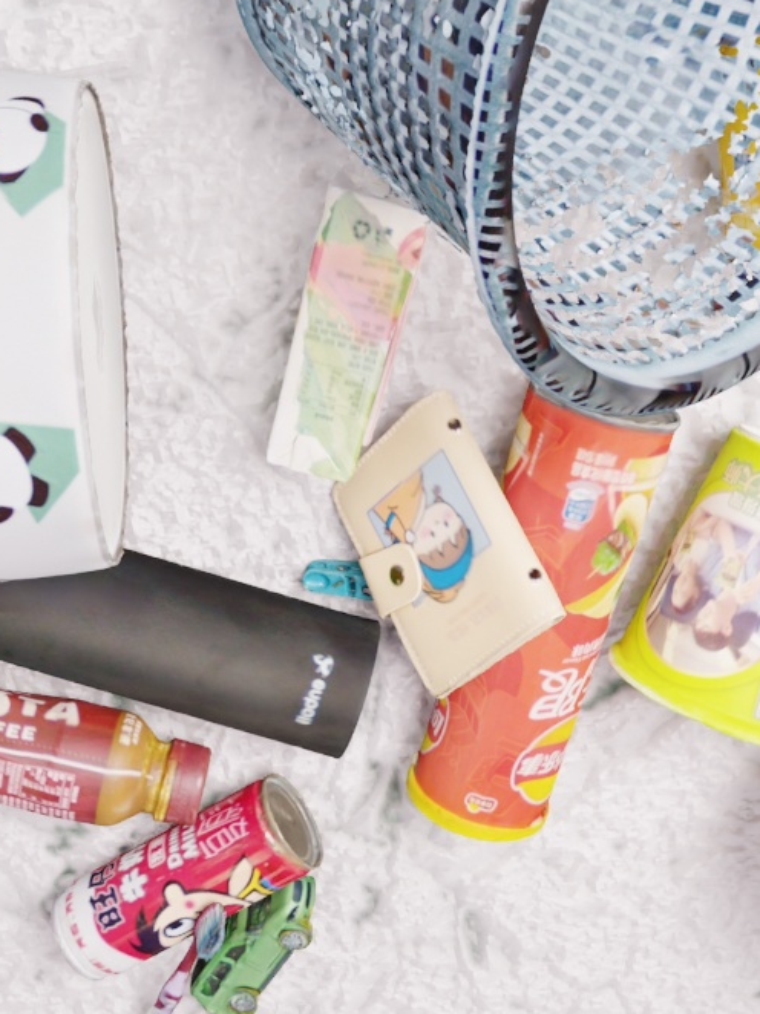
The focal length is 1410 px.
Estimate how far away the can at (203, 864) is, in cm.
71.1
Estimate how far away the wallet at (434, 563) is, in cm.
62.3
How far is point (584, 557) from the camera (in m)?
0.614
